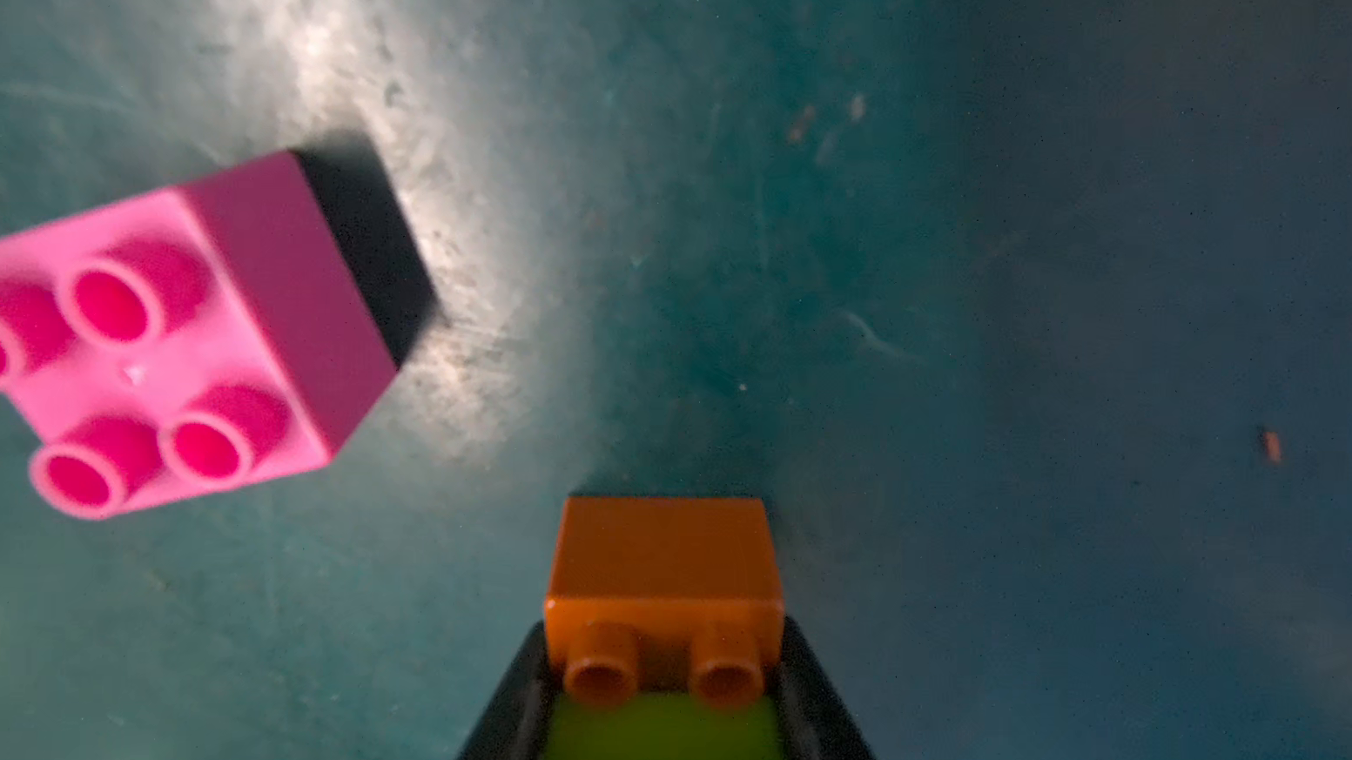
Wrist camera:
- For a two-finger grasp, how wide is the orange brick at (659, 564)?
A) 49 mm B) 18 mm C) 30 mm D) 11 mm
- C)
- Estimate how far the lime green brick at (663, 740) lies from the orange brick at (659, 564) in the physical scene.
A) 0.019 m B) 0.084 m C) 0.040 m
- A)
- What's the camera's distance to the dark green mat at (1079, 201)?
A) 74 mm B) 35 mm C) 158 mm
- A)
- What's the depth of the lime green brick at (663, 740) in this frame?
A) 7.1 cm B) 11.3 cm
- A)
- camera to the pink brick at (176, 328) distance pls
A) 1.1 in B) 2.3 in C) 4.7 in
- B)
